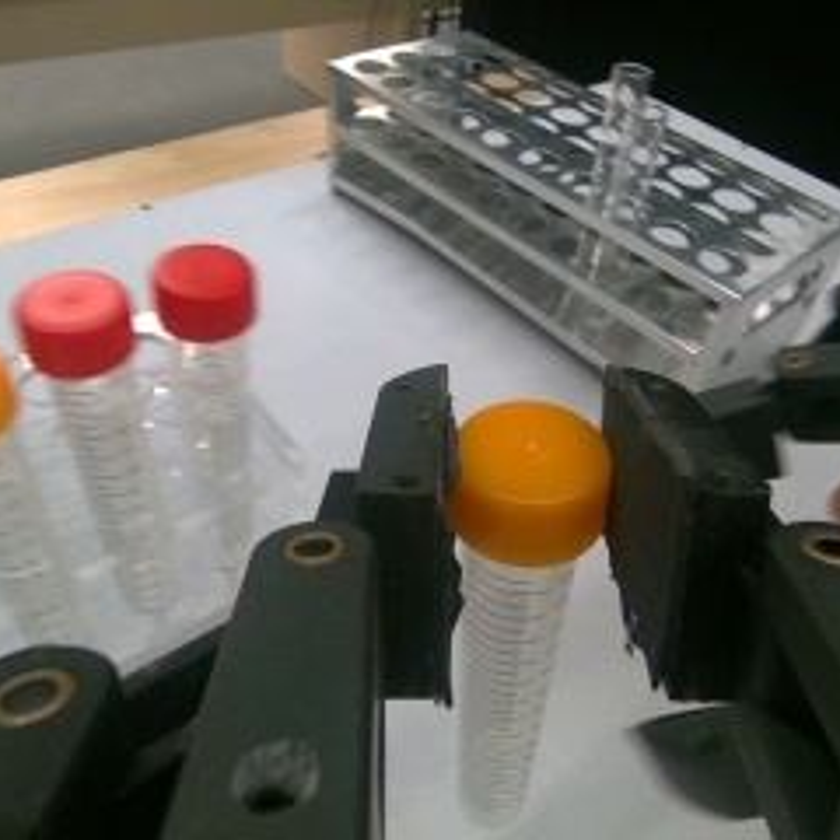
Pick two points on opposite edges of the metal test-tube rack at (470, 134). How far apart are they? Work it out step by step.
True span ≈ 25.4 cm
Edges: (335, 102), (795, 325)
Span in the image = √((795 - 335)² + (325 - 102)²) = 511 px
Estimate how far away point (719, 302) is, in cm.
27.7
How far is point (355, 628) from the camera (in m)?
0.062
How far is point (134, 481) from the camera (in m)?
0.171
